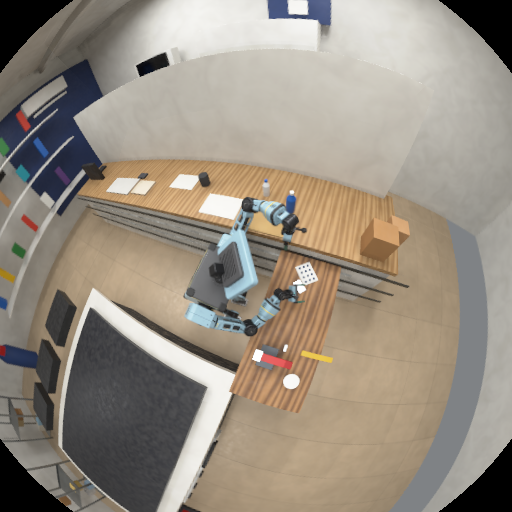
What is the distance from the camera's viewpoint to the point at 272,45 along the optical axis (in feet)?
3.781

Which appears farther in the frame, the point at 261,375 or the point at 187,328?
the point at 187,328

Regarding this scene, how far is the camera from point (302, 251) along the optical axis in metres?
1.499

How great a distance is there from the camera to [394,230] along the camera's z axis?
110.8 centimetres

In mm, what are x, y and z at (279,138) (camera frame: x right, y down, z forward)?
(213, -1067, 1485)

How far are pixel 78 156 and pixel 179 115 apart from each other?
12.524 ft

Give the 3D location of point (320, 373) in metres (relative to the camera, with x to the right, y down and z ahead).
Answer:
(0.726, 1.322, 1.764)

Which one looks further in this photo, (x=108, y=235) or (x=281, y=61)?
(x=108, y=235)

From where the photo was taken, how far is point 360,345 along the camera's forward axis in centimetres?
184.9

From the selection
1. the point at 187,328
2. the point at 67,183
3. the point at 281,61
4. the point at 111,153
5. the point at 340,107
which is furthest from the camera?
the point at 67,183

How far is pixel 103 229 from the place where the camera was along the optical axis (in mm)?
3041

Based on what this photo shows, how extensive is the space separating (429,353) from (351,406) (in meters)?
1.377

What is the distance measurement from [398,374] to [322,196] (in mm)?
2373

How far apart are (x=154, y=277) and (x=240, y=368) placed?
1.929 meters

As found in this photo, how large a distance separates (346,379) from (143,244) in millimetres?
3482

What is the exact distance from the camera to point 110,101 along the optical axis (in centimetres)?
131.4

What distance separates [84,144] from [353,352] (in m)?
6.663

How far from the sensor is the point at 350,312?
2.047 meters

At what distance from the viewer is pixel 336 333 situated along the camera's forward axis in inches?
76.97

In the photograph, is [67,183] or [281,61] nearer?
[281,61]

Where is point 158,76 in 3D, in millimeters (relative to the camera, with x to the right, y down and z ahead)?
(-939, -1730, 1056)

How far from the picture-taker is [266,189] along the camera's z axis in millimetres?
1567

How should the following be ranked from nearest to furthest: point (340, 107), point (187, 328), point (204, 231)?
point (340, 107) < point (204, 231) < point (187, 328)
